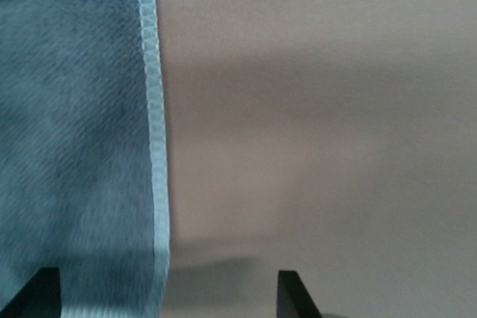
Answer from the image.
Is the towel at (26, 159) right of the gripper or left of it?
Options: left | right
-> left
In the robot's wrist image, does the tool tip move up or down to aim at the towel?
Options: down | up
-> up
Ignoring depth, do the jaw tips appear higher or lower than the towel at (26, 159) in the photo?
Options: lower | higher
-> lower
